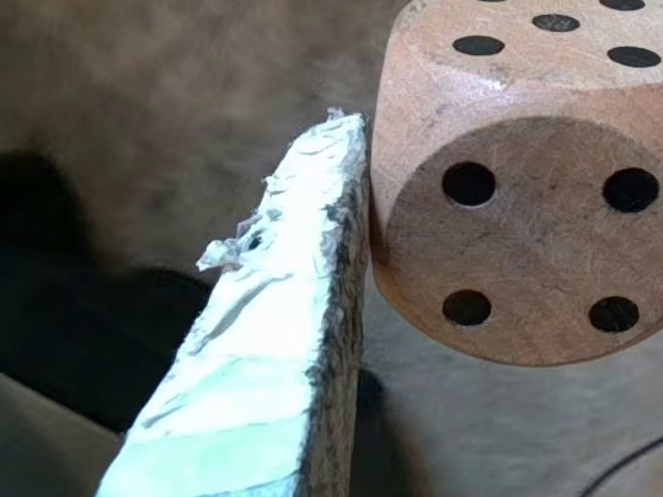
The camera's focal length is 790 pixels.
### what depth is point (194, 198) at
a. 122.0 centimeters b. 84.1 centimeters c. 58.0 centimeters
c.

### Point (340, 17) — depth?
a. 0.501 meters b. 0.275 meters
a.

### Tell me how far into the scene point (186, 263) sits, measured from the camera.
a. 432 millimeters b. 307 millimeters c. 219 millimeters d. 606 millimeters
d.

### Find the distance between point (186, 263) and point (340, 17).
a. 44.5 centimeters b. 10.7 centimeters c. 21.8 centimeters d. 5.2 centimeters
c.

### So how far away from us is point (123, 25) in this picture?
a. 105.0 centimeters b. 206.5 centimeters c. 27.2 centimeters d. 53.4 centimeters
d.

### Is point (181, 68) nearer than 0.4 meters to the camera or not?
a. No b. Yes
a.

